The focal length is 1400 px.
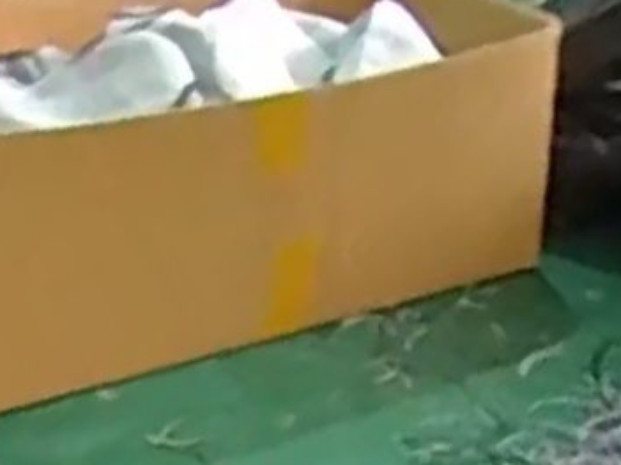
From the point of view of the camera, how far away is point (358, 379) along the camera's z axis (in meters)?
1.537

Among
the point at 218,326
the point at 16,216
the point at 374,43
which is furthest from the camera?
the point at 374,43

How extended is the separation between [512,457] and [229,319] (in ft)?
1.069

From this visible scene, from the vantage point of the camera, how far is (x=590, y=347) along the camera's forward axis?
1587mm

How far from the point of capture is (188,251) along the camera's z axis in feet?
4.735

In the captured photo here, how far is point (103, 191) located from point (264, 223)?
0.174m

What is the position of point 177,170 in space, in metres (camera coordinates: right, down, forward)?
(-0.133, -0.062, 1.409)

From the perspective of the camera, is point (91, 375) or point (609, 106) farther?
point (609, 106)

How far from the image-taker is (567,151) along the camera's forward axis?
1.782 metres

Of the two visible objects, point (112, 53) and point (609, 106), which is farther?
point (609, 106)

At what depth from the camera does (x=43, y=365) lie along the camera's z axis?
55.42 inches

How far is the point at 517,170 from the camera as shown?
5.450 feet

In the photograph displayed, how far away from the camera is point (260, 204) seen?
4.736 feet

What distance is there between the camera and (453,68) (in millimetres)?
1606

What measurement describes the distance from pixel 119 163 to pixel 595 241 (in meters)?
0.681

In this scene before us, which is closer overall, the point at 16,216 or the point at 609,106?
the point at 16,216

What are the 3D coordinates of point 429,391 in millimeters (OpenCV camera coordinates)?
(129, 173, 1525)

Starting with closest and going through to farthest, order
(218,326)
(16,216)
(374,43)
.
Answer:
1. (16,216)
2. (218,326)
3. (374,43)

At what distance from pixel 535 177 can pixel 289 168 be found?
36.2 cm

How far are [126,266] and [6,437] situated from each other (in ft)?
0.697

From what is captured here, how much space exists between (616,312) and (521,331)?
131 millimetres

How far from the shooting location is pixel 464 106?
162.9 centimetres

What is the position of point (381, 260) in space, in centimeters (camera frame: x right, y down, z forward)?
(8.5, 3.4, 168.9)
